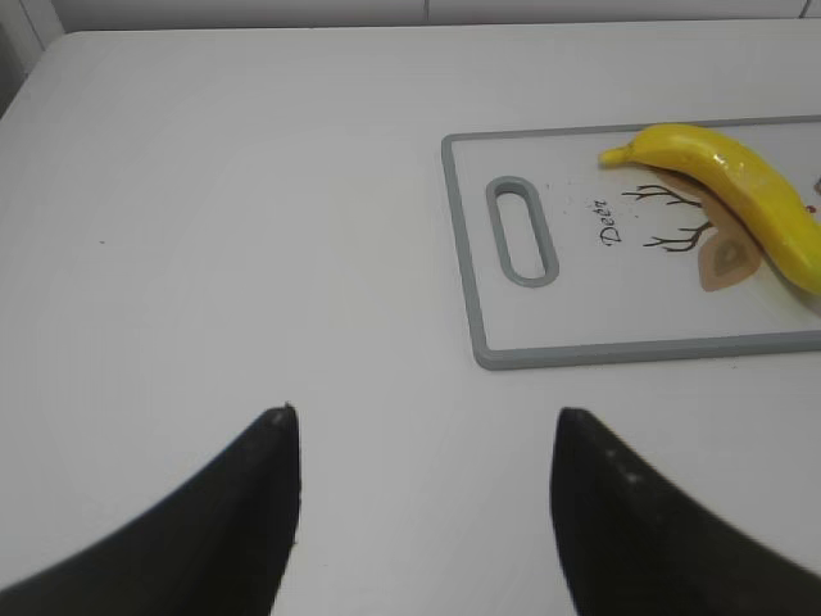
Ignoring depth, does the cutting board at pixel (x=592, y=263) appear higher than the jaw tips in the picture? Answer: Yes
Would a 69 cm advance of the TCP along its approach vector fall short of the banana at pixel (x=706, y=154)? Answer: No
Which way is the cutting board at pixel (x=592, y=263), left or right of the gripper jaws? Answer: Right
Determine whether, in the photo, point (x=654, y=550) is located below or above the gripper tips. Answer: Below
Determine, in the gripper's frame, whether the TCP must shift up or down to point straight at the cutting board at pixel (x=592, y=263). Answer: Down
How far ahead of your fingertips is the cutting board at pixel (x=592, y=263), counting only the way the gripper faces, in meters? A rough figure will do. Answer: 0.32 m
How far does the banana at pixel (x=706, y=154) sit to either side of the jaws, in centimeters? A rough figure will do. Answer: 21 cm to the right
